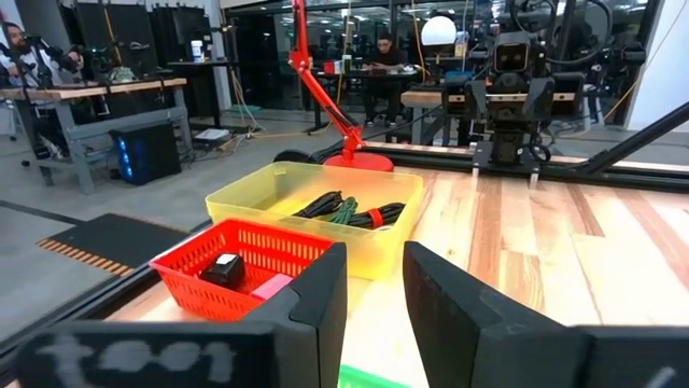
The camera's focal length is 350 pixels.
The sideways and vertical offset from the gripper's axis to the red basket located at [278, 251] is 8.8cm to the left and 13.6cm down.
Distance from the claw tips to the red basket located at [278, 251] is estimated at 29.9cm.
